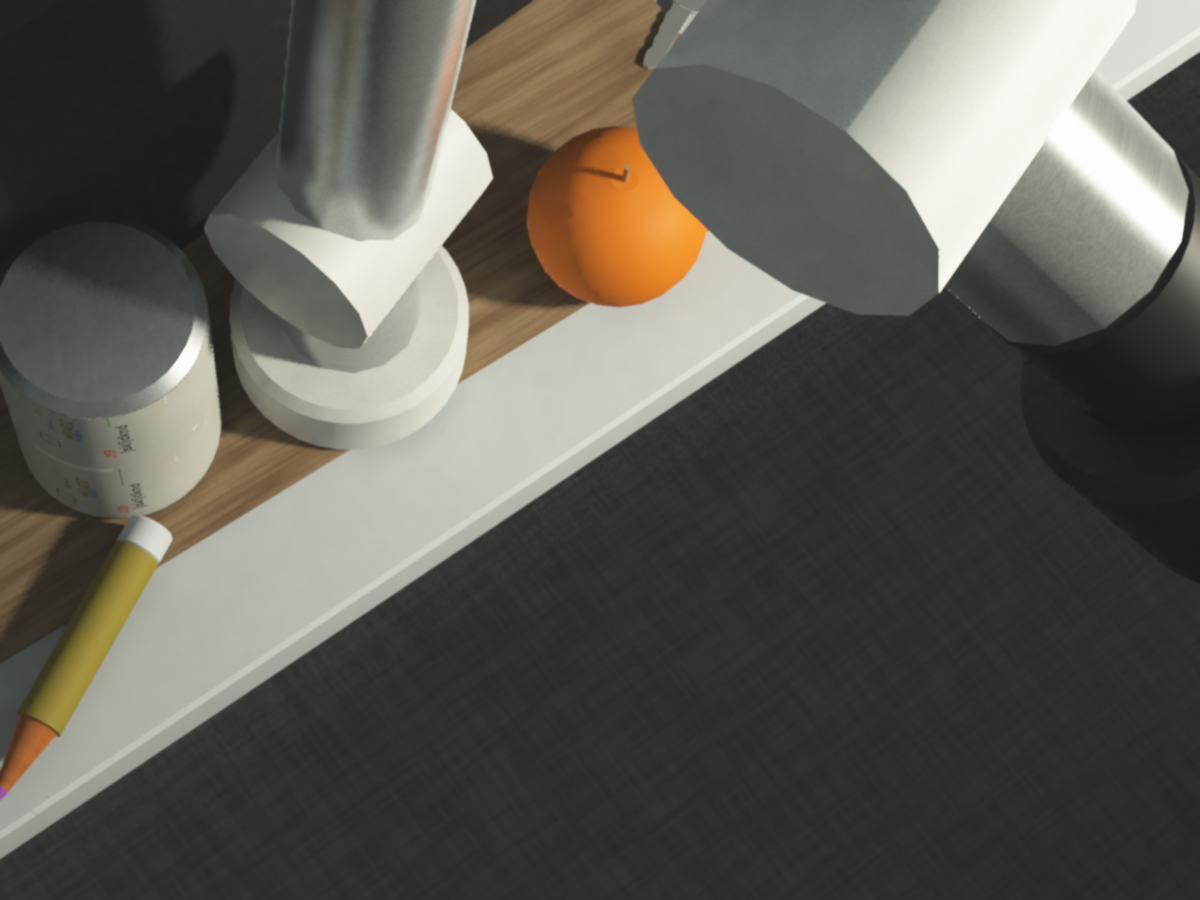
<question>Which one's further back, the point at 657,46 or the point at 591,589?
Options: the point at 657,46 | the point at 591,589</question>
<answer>the point at 591,589</answer>
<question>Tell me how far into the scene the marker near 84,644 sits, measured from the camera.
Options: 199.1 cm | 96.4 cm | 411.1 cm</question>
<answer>96.4 cm</answer>
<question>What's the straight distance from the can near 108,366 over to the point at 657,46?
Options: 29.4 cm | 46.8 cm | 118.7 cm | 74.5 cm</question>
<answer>29.4 cm</answer>
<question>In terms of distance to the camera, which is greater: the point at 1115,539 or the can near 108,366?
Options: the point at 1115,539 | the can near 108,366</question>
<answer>the point at 1115,539</answer>
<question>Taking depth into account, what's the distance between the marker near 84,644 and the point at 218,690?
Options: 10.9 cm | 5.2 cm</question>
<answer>5.2 cm</answer>
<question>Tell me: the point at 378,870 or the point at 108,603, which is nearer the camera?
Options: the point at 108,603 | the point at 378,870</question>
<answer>the point at 108,603</answer>
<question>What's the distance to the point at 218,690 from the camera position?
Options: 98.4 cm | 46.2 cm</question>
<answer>98.4 cm</answer>
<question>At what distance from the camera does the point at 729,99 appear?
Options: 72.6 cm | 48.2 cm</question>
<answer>48.2 cm</answer>
